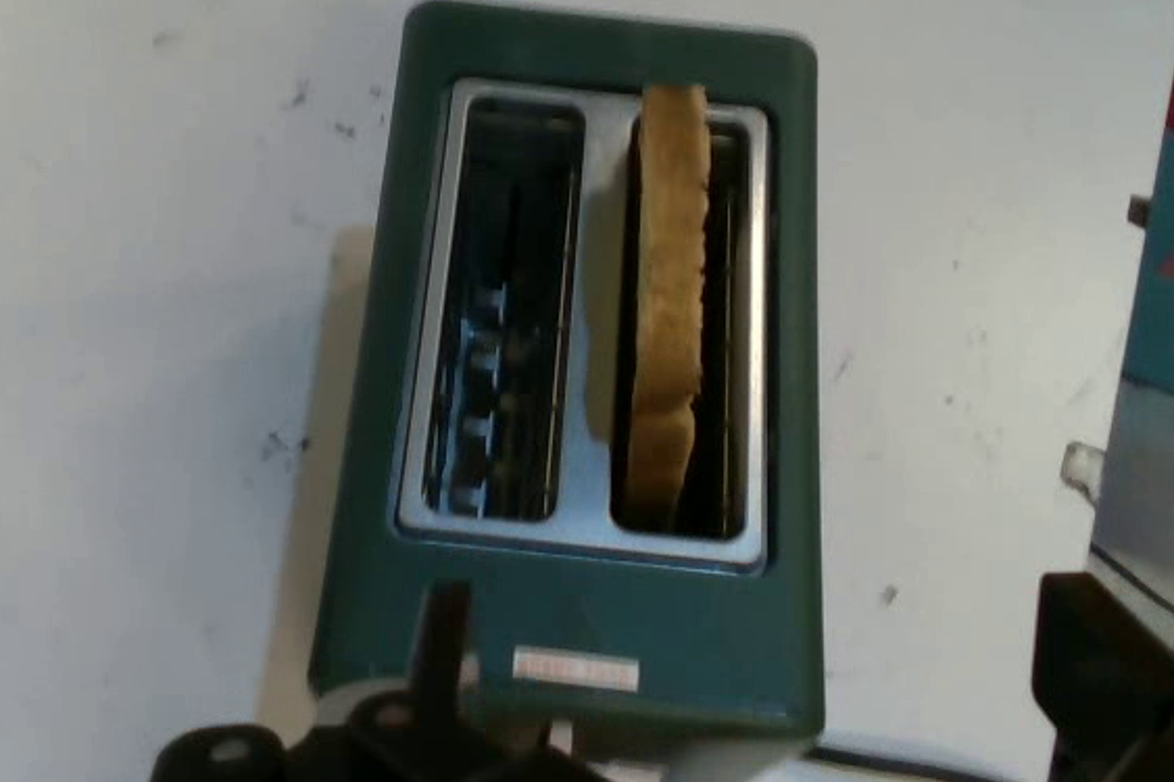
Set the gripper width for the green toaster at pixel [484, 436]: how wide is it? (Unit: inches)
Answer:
4.8 inches
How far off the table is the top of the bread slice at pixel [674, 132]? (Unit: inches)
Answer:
8.2 inches
